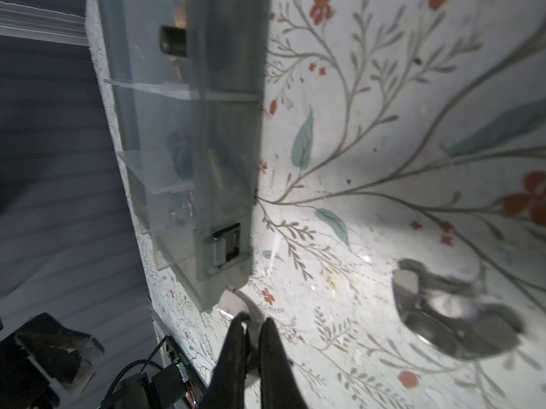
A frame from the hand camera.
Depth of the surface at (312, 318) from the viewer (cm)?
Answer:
16.0 cm
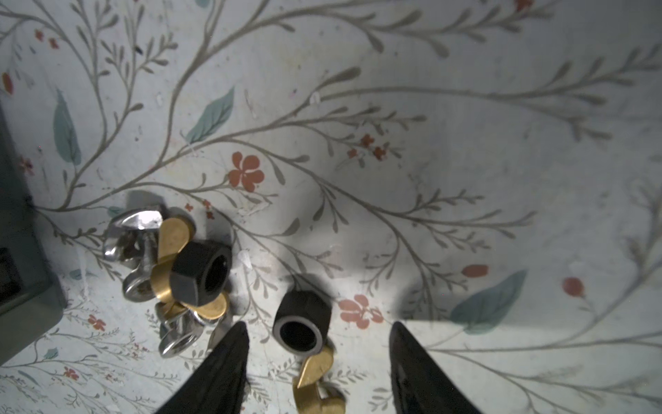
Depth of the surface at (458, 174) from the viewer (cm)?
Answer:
7.6 cm
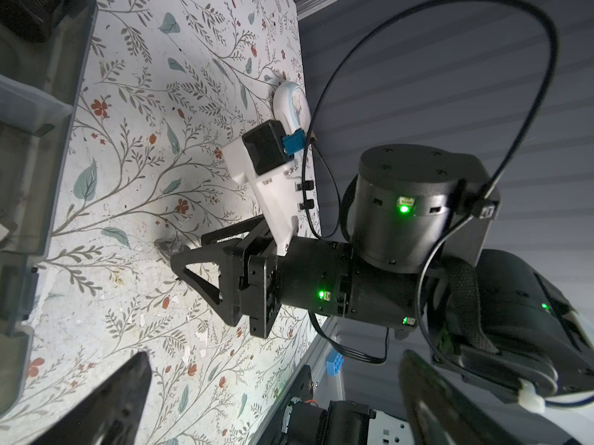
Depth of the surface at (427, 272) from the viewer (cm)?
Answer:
16.9 cm
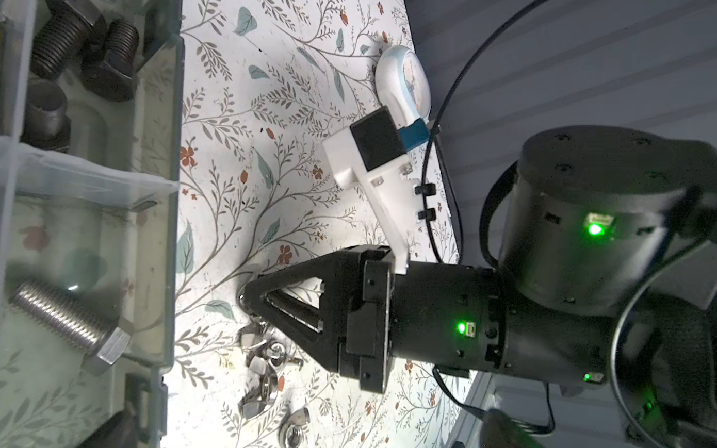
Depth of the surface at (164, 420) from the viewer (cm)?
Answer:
14.0 cm
